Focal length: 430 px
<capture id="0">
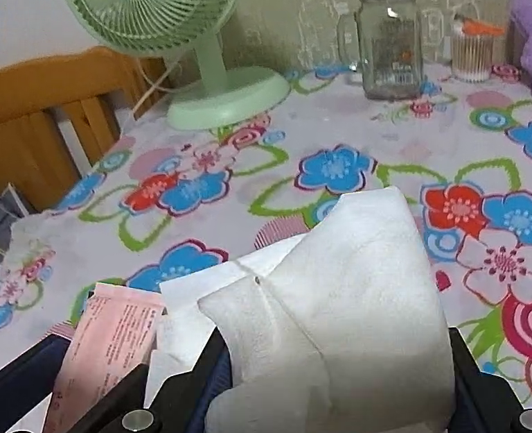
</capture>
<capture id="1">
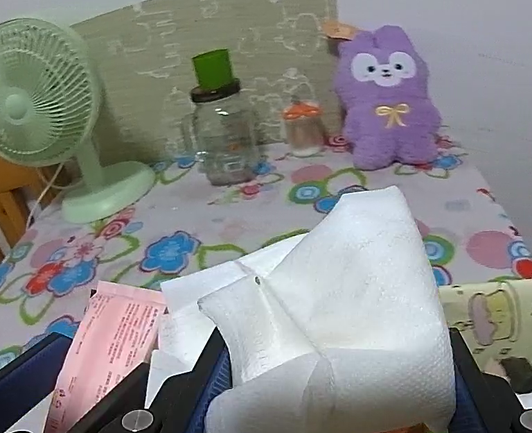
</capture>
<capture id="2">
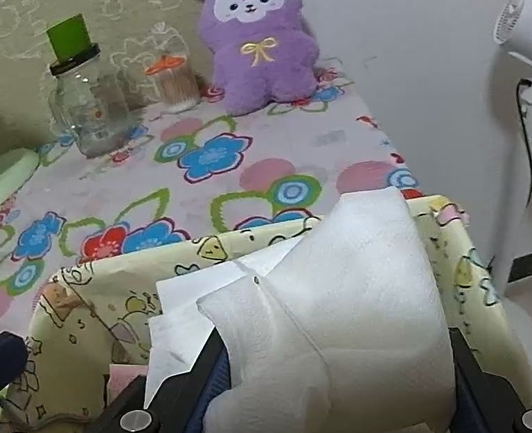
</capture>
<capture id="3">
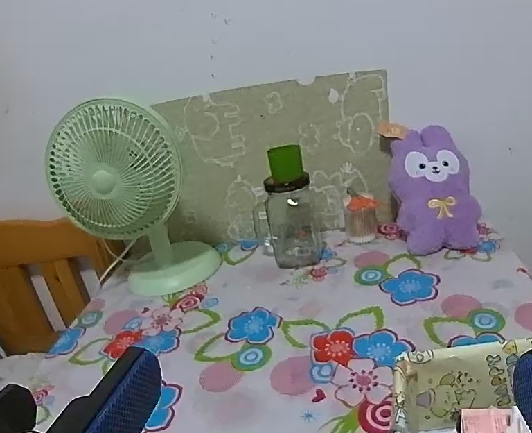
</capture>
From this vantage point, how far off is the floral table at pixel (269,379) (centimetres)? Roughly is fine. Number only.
44

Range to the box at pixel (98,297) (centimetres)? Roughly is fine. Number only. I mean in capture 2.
19

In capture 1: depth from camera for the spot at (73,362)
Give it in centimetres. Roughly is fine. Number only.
14

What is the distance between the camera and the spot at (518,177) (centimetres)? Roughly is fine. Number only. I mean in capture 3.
71

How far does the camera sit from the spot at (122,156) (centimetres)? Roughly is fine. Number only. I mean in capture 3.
56

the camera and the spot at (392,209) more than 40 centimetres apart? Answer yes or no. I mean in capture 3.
Yes

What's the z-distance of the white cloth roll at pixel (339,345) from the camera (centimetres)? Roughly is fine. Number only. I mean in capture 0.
9

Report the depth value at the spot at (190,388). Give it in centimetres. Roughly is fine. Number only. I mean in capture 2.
9

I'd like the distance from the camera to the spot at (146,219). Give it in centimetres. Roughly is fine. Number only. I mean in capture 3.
61

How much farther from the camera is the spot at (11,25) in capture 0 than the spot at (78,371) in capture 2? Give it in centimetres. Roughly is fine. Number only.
50

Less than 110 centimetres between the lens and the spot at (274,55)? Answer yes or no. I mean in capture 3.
Yes

